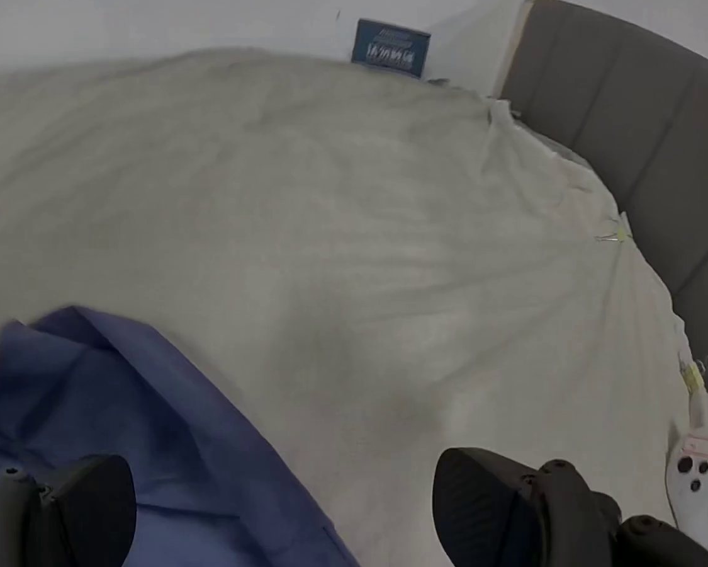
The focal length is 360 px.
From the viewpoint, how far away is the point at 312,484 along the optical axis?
0.513 ft

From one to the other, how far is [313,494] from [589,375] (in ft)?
0.72

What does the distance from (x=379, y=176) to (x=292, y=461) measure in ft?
0.91

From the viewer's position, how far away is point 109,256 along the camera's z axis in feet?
0.70

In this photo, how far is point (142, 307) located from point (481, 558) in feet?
0.71

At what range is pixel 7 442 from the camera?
0.428 ft

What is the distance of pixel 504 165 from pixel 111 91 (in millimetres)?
594

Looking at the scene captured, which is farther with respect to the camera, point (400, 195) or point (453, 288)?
point (400, 195)

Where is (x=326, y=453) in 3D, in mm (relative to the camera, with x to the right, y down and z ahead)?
(-11, 86, 168)

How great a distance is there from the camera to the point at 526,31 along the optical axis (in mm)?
618

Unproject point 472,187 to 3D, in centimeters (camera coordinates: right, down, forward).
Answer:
(13.3, -10.5, 37.7)

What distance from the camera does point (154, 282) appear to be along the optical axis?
208 mm

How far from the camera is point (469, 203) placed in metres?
0.35

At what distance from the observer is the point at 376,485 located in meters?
0.16

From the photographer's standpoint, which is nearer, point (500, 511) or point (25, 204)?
point (500, 511)

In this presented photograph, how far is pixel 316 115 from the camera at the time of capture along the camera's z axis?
432mm

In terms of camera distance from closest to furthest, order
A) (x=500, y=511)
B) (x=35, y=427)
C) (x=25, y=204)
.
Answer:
(x=500, y=511), (x=35, y=427), (x=25, y=204)

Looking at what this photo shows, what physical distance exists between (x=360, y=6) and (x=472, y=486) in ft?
2.92

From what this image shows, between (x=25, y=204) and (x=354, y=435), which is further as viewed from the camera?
(x=25, y=204)

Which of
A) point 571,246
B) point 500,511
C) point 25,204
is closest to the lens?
point 500,511

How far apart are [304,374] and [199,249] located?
0.12 metres

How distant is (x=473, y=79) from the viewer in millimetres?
808

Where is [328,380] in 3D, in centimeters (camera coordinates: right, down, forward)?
(-1.4, 5.4, 19.5)
